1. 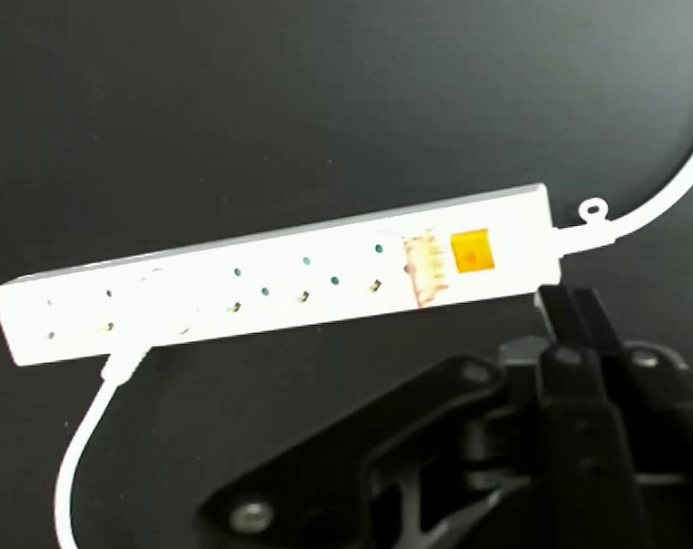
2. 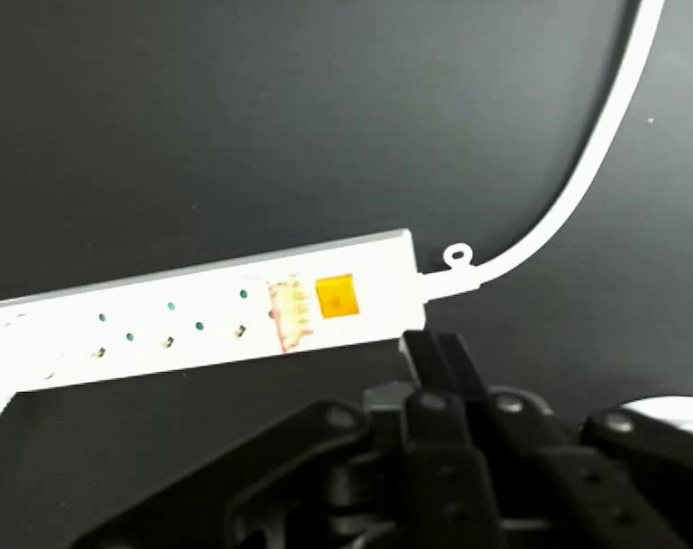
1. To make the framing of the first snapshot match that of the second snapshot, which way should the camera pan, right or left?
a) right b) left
a
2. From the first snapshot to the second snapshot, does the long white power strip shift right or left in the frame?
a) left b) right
a
